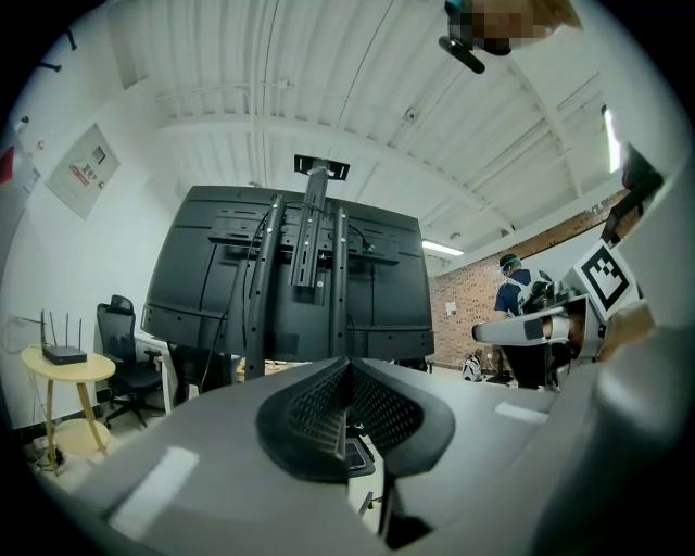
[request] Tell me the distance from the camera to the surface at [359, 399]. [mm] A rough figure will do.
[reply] 90 mm
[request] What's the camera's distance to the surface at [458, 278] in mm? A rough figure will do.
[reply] 3571 mm
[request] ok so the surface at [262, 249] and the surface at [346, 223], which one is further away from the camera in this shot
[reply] The surface at [346, 223]
